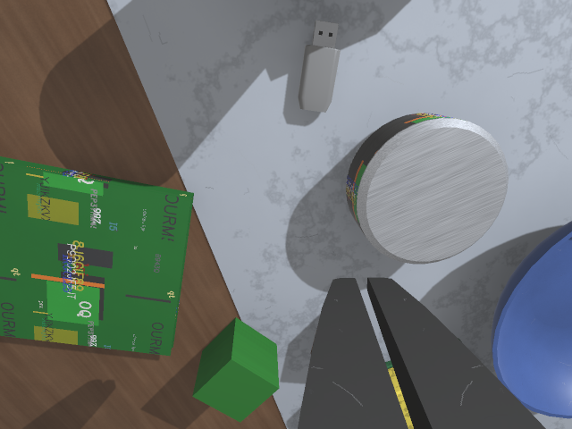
Relative to the hand, does the block at 237,371 fall on the left or right?
Left

Tell me how much farther the gripper must advance to line up with the can. No need to be exact.
3 inches

Is the gripper lined up with the USB stick to within 1.4 inches? Reply YES or NO.
NO

The book: still ahead of the fingertips after they advance 5 inches in the direction they face? Reply YES or NO.
NO

Robot, is the spot at pixel 96,399 under 7 inches from your finger tips? Reply YES or NO.
NO

Please find the distance between the spot at pixel 218,245 and the gripper's fingertips. No need to be exact.
5 inches

how much sideways and how much vertical for the gripper to target the can
No need to be exact.
2 inches right / 0 inches up

from the fingertips, is the spot at pixel 398,388 under 3 inches away
Reply YES or NO.
NO

